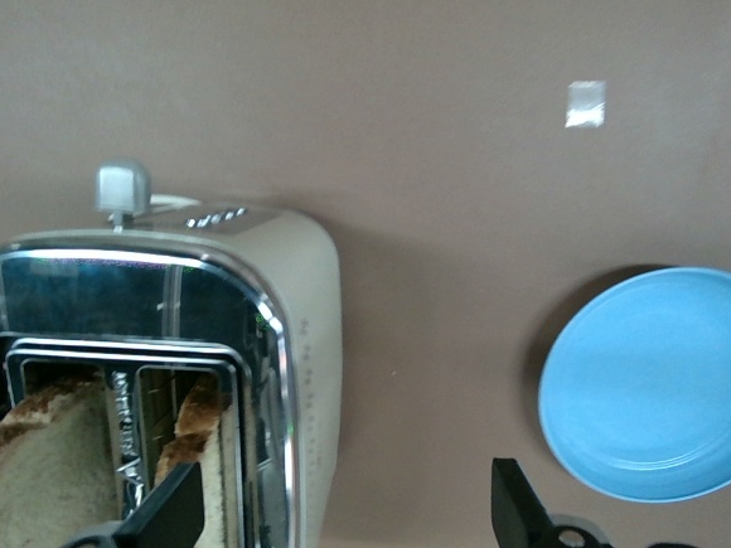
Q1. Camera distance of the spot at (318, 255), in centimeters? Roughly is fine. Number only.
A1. 31

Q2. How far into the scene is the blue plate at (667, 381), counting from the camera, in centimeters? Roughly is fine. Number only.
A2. 38

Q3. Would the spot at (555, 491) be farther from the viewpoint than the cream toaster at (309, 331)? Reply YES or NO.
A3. YES.

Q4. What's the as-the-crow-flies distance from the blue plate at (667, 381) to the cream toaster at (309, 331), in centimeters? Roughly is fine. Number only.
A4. 31

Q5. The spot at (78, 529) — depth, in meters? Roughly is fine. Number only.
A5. 0.23

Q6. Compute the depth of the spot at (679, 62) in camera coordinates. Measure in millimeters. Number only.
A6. 336

